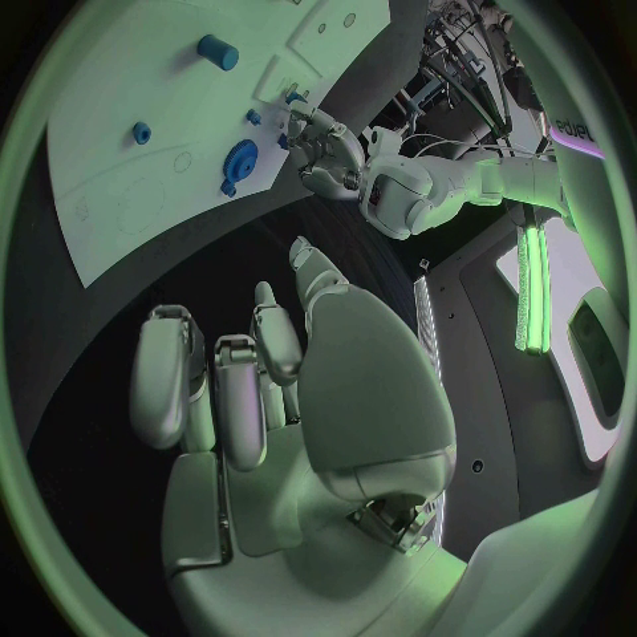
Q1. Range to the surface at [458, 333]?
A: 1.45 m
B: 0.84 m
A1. A

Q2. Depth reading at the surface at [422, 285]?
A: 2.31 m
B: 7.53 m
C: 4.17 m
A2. A

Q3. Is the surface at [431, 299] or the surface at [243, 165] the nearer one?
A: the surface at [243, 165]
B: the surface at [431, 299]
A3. A

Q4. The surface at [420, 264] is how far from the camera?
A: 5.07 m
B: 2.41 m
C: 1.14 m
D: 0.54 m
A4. B

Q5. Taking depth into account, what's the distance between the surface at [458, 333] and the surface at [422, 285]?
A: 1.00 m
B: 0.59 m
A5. A

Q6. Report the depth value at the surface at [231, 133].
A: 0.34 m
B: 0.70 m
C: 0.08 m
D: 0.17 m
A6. D

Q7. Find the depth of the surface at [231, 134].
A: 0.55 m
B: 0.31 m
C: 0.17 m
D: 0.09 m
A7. C

